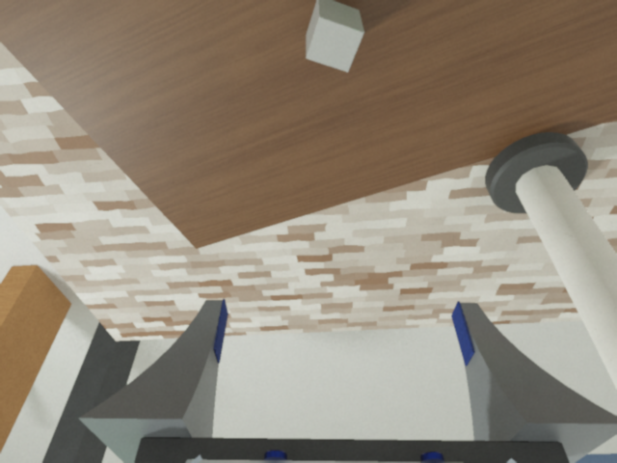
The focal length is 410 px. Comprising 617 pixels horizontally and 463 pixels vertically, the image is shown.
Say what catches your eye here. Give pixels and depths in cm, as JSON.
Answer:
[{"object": "block", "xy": [334, 34], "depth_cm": 27.8}]

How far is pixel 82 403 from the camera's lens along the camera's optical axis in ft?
4.54

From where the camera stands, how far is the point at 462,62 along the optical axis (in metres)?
0.34

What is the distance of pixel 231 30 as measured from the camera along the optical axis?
1.046 feet

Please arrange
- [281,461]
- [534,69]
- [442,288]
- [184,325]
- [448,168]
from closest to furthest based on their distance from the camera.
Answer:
[281,461] → [534,69] → [448,168] → [442,288] → [184,325]

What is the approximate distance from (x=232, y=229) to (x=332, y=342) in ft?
6.80

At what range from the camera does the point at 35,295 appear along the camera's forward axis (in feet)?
6.14

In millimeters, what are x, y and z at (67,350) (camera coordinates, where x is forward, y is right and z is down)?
(2500, -1472, 728)

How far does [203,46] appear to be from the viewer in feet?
1.08

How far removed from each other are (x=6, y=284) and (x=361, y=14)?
2099 millimetres

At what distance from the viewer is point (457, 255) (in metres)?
0.51

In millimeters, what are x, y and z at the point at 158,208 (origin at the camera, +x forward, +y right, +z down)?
(456, -167, -25)

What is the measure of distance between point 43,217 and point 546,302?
0.67 metres

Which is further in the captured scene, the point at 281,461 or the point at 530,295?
the point at 530,295

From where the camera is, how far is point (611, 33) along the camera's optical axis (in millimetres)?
320

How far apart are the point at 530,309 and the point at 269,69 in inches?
20.03

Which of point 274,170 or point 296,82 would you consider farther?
point 274,170

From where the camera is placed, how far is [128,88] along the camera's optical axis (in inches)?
13.91
